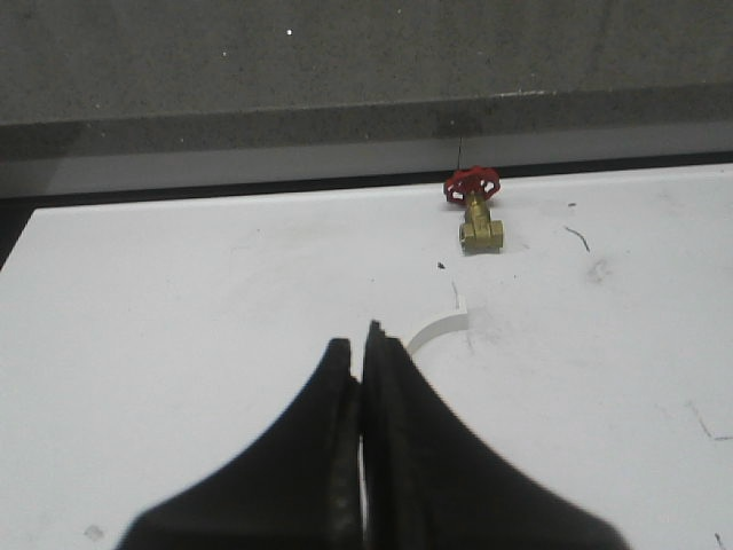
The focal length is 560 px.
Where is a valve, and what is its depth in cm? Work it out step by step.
Pixel: (466, 188)
Endpoints: (469, 169), (478, 250)
Span in pixels = √((478 - 469)² + (250 - 169)²) = 81 px
Physical span ≈ 7.2 cm
Depth = focal length × physical span / span in pixels = 560 × 7.2 / 81 = 49.8 cm
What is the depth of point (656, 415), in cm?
37.5
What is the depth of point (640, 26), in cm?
56.1
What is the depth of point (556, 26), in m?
0.573
